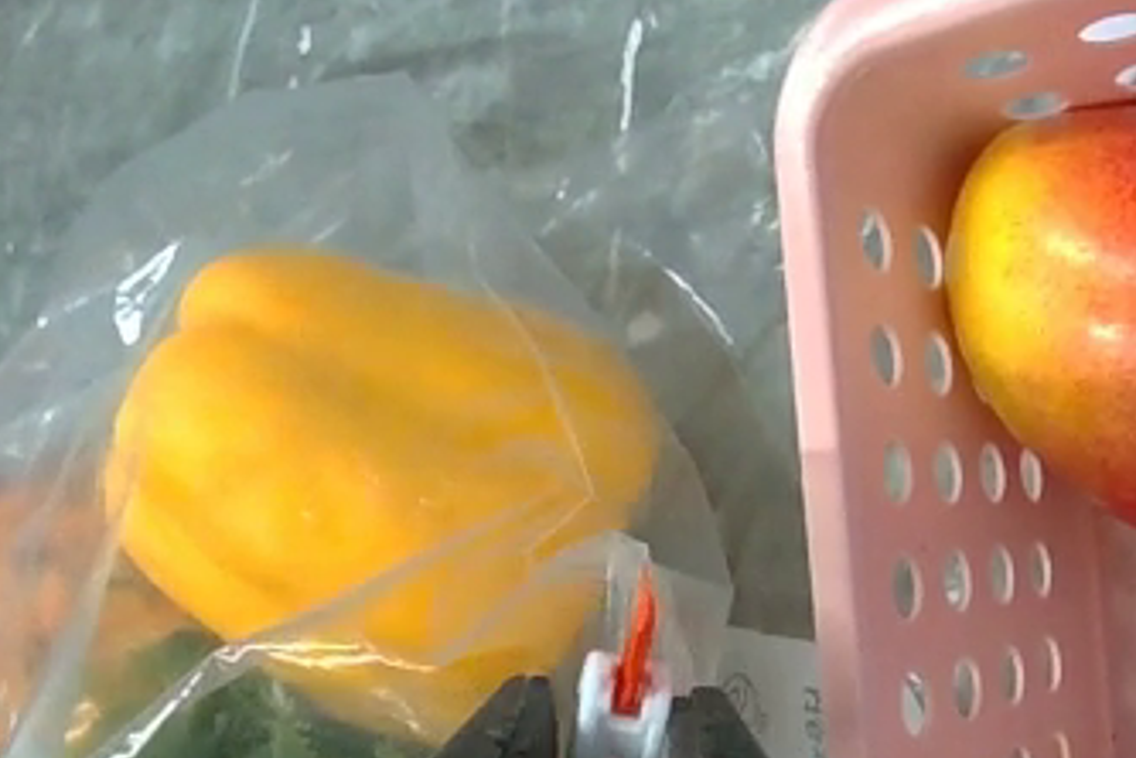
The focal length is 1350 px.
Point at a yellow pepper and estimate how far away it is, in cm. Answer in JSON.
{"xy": [370, 462], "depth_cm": 19.8}
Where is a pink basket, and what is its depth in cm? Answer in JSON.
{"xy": [1066, 694], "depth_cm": 20.7}
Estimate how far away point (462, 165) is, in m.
0.300
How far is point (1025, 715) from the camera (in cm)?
19.6
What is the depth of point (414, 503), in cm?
19.7
